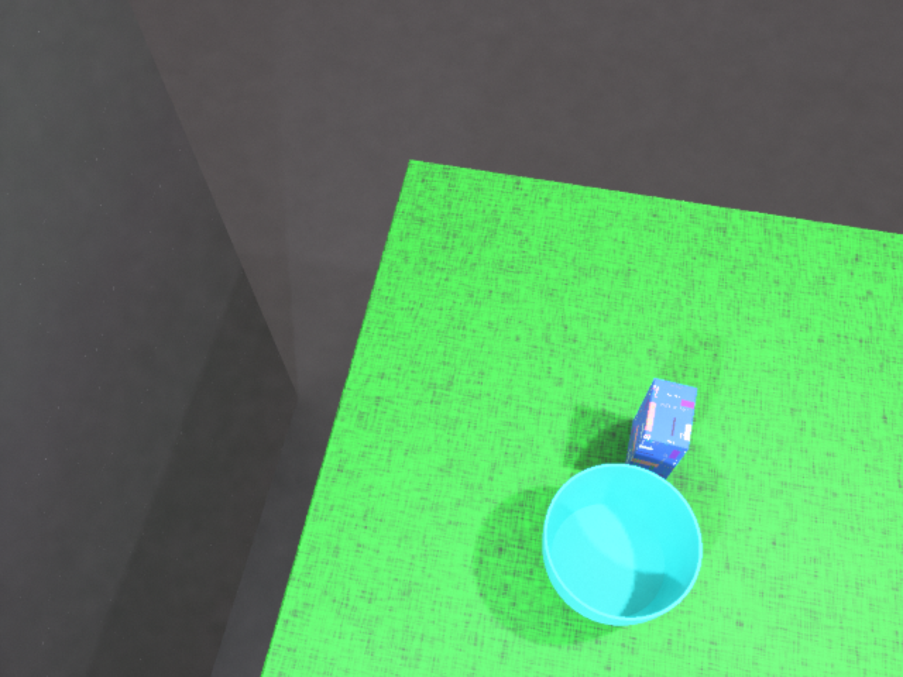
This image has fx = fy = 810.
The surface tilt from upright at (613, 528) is 90 degrees.
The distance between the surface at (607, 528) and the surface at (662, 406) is 11.5 cm.
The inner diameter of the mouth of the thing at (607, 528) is 11.0 cm.
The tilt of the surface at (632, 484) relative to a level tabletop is 84 degrees.
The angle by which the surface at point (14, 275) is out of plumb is 0 degrees.
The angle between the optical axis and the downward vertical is 28 degrees.
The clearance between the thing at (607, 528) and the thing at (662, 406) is 1.8 cm.
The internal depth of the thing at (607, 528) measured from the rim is 6.6 cm.
